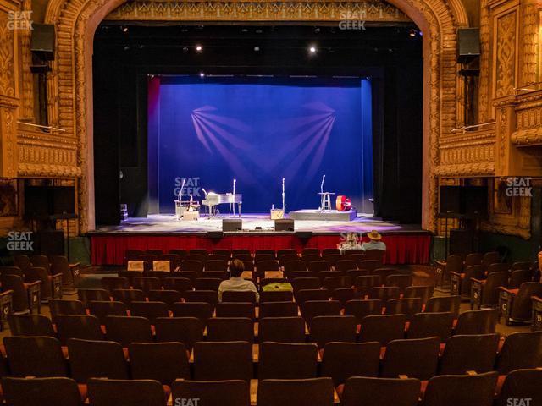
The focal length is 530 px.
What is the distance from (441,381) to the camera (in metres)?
2.89

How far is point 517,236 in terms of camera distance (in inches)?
424

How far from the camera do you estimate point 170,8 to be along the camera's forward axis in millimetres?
13484

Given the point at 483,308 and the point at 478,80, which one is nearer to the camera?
the point at 483,308

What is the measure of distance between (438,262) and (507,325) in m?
2.72

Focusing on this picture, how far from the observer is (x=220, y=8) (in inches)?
532

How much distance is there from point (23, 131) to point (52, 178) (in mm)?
1236

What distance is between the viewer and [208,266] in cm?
816

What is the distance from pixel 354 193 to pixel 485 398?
17745 mm

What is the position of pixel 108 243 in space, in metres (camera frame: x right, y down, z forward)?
(-3.88, 0.96, 12.62)

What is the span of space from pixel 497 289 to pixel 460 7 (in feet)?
25.7

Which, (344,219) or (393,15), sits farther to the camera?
(344,219)

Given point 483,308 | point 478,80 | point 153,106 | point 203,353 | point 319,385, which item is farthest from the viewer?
point 153,106

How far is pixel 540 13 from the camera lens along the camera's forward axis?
10500mm

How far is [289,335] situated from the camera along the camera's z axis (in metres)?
4.29

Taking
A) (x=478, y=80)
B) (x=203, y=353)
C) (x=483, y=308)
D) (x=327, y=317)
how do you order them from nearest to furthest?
(x=203, y=353) < (x=327, y=317) < (x=483, y=308) < (x=478, y=80)

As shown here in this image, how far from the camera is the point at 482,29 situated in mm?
12148

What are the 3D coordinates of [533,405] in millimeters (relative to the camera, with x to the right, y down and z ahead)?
(1509, 1164, 3023)

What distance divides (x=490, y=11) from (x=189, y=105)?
38.2 ft

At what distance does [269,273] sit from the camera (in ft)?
23.1

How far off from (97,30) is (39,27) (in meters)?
2.97

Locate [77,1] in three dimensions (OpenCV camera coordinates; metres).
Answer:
(-4.64, -4.84, 12.64)

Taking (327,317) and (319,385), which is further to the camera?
(327,317)
